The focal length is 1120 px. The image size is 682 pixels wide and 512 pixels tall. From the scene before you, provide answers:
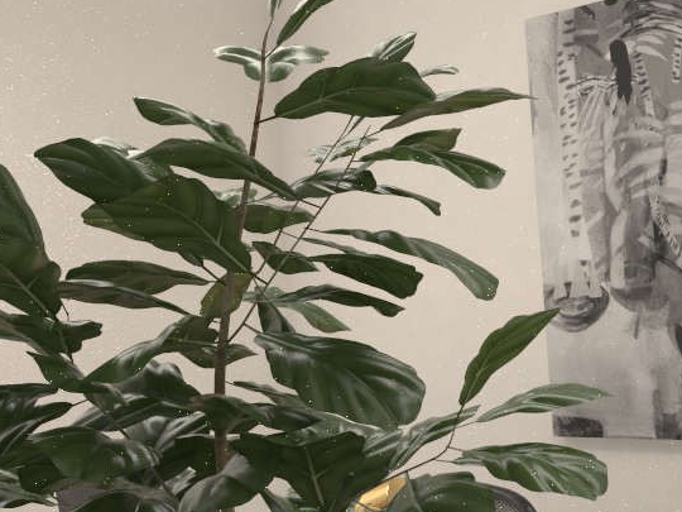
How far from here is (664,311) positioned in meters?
2.87

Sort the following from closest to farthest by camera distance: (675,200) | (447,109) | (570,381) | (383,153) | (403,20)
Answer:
(383,153)
(447,109)
(675,200)
(570,381)
(403,20)

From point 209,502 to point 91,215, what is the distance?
0.34m

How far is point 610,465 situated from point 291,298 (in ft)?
8.05

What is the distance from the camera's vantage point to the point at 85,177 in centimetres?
76

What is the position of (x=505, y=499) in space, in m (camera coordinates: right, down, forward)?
(0.38, 0.56, 2.57)

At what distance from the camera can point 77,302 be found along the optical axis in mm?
3299

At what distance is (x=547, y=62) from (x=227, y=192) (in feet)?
7.46

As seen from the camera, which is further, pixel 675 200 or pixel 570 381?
pixel 570 381

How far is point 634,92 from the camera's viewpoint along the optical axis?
2925mm

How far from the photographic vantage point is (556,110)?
3093 mm

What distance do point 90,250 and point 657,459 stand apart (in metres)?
1.71

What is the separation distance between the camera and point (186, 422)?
916 mm

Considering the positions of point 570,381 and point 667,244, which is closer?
point 667,244

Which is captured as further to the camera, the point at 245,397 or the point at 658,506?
the point at 245,397

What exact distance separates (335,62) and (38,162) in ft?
3.45

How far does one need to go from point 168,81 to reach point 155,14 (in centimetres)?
21

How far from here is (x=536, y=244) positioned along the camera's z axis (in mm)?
3197

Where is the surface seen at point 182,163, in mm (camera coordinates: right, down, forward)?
(-101, -59, 725)

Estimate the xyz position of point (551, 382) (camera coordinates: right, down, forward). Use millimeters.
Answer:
(587, 353, 3107)

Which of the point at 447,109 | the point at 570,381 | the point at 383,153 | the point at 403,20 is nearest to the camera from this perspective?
the point at 383,153

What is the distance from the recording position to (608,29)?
298 cm

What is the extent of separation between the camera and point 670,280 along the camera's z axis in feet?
9.37
